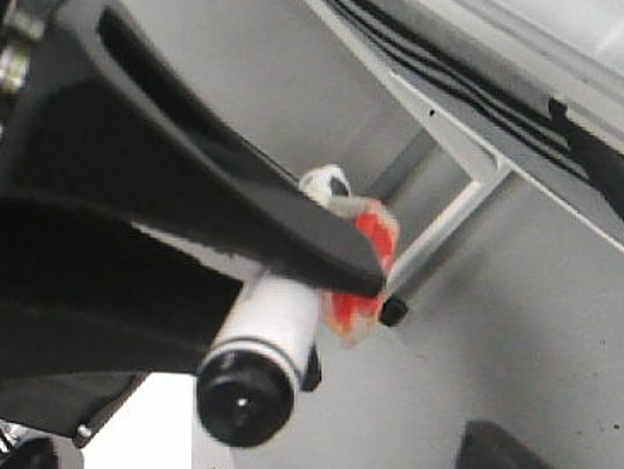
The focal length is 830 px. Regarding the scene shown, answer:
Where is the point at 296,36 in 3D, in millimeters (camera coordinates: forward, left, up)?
(1078, 20, 251)

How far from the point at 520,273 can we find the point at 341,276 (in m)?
1.171

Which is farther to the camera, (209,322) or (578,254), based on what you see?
(578,254)

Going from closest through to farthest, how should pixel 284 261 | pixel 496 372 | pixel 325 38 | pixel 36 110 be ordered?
pixel 36 110 → pixel 284 261 → pixel 325 38 → pixel 496 372

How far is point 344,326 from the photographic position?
0.162m

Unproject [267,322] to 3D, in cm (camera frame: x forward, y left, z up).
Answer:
(12.3, 0.7, -1.3)

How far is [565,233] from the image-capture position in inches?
49.42

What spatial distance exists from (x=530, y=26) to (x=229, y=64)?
0.711 metres

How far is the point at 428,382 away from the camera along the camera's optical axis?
128.7 cm

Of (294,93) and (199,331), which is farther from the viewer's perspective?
(294,93)

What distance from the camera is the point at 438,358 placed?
129.1 centimetres

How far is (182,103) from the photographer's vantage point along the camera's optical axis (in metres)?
0.133

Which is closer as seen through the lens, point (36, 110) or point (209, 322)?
point (36, 110)

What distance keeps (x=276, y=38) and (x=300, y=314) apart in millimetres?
972

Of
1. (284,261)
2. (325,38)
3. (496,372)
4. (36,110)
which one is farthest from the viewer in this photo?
(496,372)

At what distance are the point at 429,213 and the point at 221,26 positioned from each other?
1.604 ft

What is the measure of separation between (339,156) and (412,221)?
182 mm

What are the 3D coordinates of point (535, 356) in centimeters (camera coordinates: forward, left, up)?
(121.1, -31.7, -17.4)

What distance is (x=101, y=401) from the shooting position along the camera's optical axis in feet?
1.703

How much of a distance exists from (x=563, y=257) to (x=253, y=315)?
1.181m

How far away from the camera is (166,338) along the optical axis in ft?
0.465

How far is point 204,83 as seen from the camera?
105.4 centimetres

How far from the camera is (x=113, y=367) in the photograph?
0.145 meters
